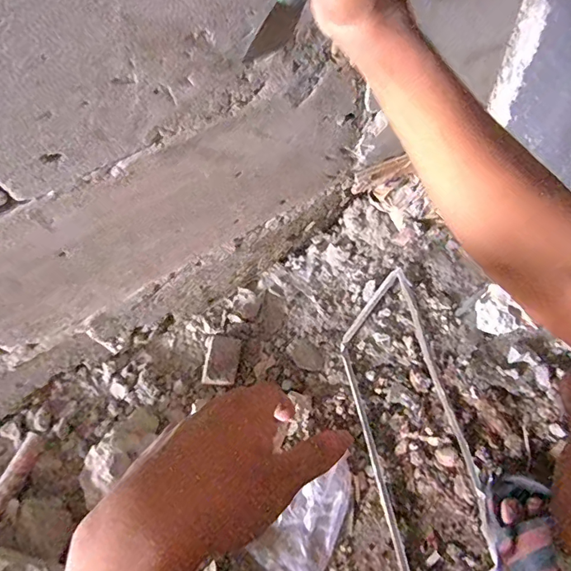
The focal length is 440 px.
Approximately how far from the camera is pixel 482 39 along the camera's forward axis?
20.58 inches

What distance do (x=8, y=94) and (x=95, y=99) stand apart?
0.054 metres

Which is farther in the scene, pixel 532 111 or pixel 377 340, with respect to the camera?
pixel 377 340

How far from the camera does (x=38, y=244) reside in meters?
0.407

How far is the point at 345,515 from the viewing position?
0.601 metres

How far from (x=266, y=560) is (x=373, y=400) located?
0.240 metres

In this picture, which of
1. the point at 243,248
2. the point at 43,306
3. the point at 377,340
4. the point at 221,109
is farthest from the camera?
the point at 377,340

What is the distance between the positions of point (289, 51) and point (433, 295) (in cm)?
44.5

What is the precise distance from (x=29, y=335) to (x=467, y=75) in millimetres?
635

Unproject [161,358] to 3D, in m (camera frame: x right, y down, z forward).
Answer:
(-0.182, 0.107, 0.684)

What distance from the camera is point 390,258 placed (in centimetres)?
71.4

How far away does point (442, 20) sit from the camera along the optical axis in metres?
0.533

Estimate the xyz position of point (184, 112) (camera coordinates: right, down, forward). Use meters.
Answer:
(-0.085, -0.149, 0.377)

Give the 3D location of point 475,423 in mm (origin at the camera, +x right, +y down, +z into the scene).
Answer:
(268, 193, 623)

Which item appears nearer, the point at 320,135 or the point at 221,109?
the point at 221,109

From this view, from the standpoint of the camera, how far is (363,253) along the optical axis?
71.4 cm

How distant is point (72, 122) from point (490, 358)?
1.962ft

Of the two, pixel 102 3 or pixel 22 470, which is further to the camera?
pixel 22 470

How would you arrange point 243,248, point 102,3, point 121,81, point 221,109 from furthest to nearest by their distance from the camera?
point 243,248
point 221,109
point 121,81
point 102,3

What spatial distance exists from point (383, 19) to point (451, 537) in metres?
0.610

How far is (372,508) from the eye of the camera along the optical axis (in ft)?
1.991

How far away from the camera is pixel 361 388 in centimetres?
65.2

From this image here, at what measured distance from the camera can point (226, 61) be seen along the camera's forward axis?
1.171 ft
